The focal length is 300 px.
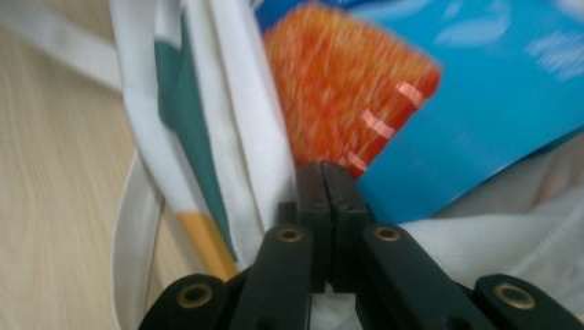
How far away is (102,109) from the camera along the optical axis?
201 millimetres

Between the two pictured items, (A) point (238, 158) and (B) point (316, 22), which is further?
(B) point (316, 22)

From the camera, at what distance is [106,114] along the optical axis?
20.0cm

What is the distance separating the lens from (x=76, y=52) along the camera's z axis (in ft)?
0.720

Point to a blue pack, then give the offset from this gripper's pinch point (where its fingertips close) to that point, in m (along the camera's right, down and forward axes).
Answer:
(481, 90), offset (0.054, -0.031, -0.013)

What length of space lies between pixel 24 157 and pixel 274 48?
6.96 inches

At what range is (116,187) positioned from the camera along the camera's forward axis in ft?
0.593

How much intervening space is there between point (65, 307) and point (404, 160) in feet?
0.600

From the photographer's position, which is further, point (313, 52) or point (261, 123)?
point (313, 52)

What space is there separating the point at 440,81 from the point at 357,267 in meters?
0.070

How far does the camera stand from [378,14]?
12.3 centimetres

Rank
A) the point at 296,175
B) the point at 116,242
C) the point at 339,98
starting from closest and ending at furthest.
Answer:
the point at 296,175 → the point at 339,98 → the point at 116,242

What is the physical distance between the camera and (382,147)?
4.05 inches

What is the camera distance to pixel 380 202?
3.39 inches

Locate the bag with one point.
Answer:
[241,138]

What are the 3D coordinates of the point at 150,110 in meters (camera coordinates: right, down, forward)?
(-0.072, -0.028, 0.154)

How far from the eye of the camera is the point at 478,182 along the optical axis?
86 mm

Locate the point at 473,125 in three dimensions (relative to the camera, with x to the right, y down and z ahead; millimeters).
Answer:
(57, -12, 93)
